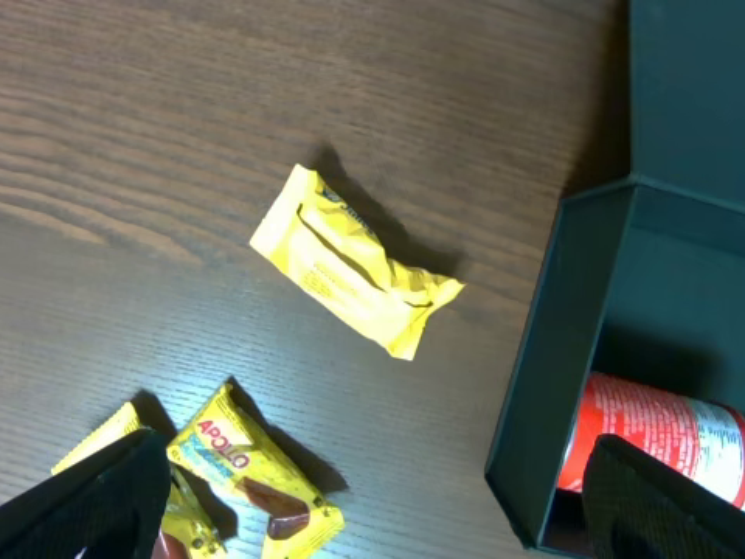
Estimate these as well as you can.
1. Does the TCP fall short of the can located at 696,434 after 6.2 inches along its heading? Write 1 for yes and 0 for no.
0
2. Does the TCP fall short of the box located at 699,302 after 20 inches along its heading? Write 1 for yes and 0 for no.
0
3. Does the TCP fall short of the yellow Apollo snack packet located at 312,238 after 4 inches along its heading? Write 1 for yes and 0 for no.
1
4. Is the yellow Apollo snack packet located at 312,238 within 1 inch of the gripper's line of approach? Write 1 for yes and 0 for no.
0
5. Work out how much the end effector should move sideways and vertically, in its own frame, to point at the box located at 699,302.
8.1 inches to the right, 3.1 inches down
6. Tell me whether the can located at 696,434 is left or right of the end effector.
right
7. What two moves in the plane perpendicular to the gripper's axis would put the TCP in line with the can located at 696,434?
6.4 inches to the right, 4.2 inches down
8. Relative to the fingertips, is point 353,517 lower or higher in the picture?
lower
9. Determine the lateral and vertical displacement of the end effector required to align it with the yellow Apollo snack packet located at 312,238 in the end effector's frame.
1.3 inches to the left, 1.1 inches down
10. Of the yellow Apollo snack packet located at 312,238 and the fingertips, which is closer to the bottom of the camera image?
the fingertips
